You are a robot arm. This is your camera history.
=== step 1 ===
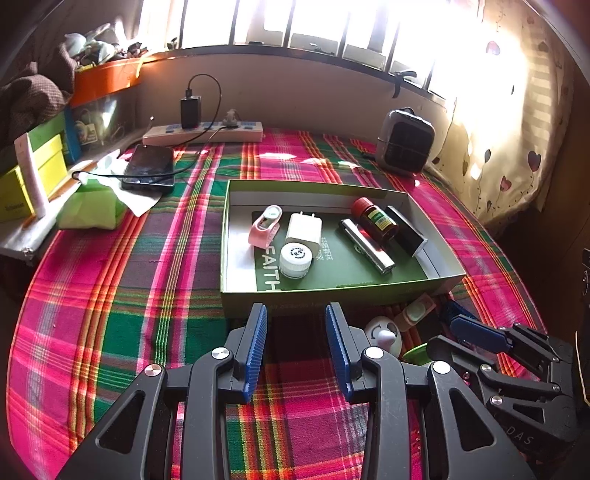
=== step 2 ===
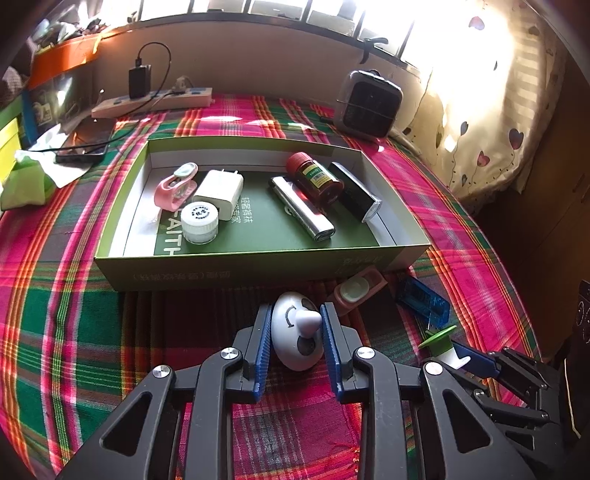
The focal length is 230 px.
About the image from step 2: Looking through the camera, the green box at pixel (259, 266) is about 12.7 cm away.
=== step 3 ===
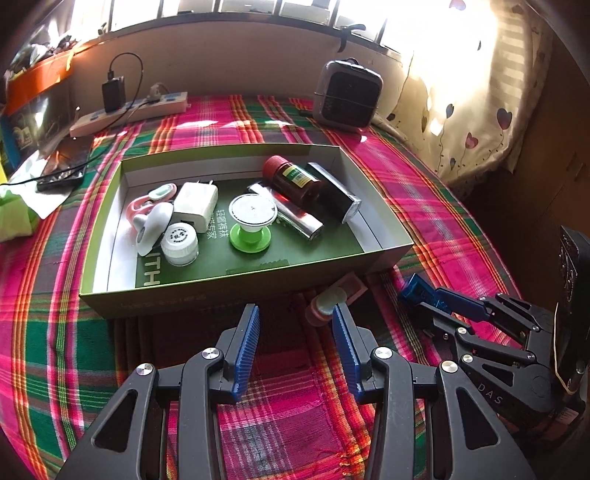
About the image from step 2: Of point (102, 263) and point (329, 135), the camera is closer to point (102, 263).
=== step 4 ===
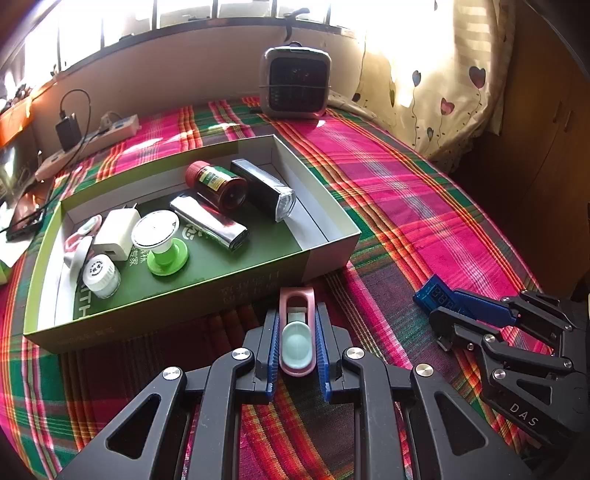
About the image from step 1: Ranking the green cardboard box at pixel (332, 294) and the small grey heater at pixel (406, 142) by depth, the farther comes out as the small grey heater.
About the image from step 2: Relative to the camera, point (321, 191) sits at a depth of 18.9 cm.
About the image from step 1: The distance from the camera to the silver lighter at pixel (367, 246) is 22.8 cm.
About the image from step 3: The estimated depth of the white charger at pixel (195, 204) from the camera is 16.3 cm.
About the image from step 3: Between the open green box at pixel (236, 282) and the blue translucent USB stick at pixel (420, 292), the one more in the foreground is the open green box.
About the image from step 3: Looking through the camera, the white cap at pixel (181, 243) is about 13.9 cm away.
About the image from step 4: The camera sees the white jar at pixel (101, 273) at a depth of 11.0 cm.
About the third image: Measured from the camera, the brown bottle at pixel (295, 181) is 19.0 cm away.
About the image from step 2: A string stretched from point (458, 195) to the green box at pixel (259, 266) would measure 62.4 cm.
